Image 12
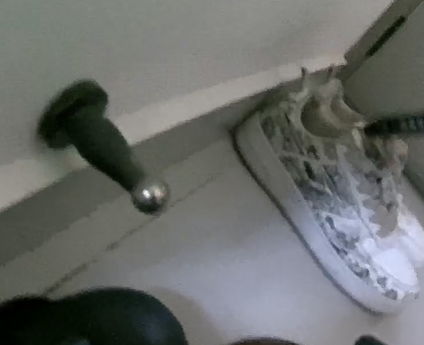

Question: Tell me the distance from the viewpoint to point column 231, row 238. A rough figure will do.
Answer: approximately 0.37m

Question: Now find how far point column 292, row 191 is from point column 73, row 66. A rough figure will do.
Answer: approximately 0.30m

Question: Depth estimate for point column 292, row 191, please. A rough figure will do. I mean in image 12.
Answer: approximately 0.44m

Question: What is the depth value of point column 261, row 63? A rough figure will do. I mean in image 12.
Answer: approximately 0.42m

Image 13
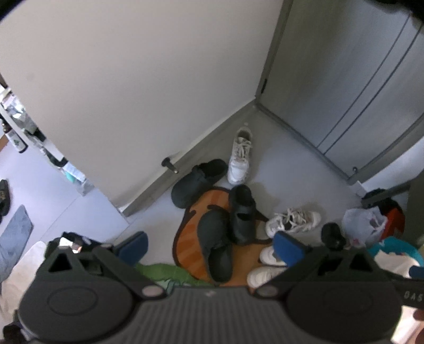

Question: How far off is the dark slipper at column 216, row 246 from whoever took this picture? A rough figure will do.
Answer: approximately 0.69m

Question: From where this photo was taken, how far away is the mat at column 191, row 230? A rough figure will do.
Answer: approximately 0.79m

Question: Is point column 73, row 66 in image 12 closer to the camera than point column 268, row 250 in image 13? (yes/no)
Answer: yes

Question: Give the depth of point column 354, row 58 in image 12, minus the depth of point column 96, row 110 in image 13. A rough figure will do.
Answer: 0.42m

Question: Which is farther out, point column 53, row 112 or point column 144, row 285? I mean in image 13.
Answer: point column 53, row 112

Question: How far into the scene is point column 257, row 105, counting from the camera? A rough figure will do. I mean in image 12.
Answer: approximately 0.47m

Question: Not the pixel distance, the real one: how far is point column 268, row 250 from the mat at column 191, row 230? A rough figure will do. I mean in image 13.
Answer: approximately 0.33m

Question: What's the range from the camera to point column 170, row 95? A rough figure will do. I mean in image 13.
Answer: approximately 0.52m

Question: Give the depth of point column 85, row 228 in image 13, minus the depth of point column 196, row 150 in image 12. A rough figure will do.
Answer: 0.31m

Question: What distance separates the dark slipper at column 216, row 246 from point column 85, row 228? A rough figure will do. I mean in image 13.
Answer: approximately 0.59m

